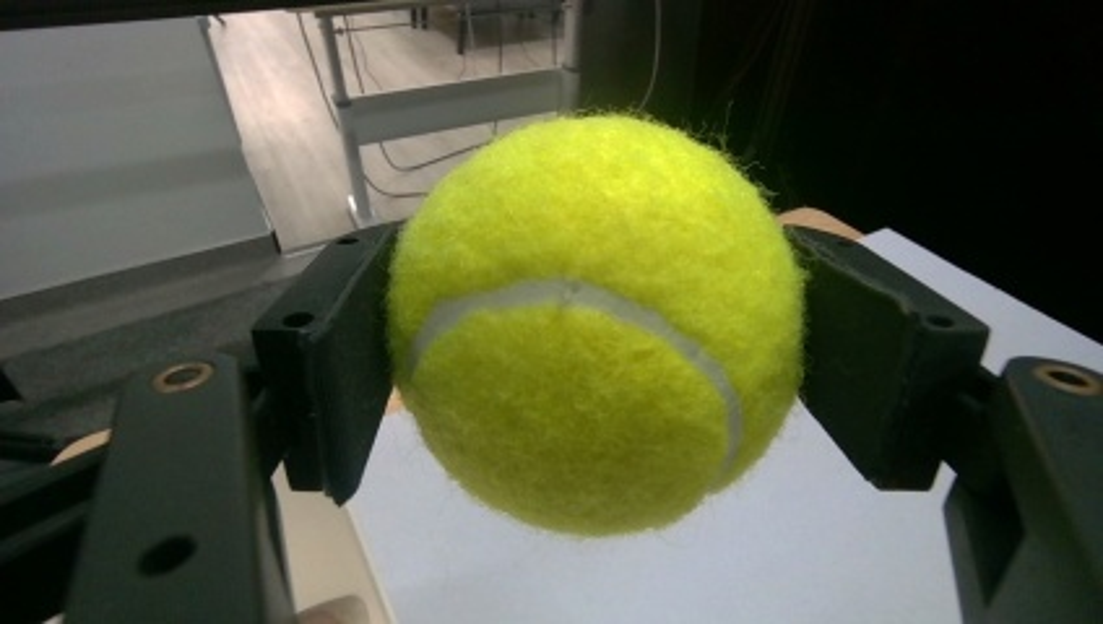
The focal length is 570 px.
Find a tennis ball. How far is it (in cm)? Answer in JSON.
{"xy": [594, 308], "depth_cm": 7.6}
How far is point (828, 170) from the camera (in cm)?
150.0
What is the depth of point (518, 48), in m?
3.195
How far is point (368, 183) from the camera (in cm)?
204.4
